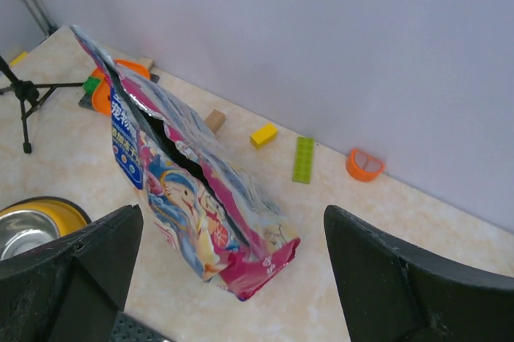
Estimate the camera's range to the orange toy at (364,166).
It's 571 millimetres away.

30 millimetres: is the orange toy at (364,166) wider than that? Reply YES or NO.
YES.

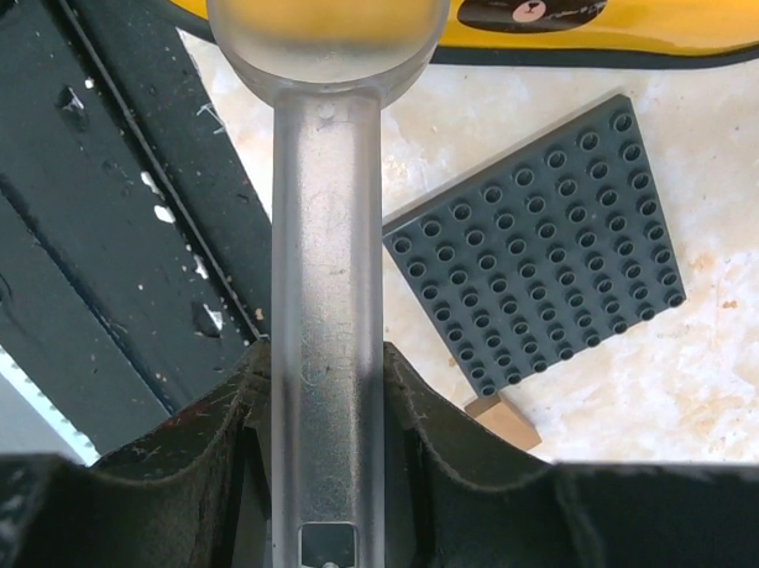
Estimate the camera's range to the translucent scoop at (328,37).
It's 116 millimetres away.

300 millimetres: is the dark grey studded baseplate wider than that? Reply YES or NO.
NO.

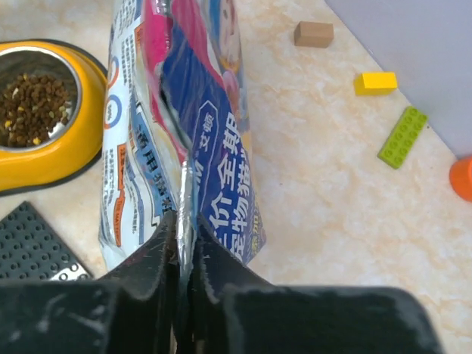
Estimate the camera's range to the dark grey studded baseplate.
It's 386 millimetres away.

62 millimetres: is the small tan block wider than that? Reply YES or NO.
NO.

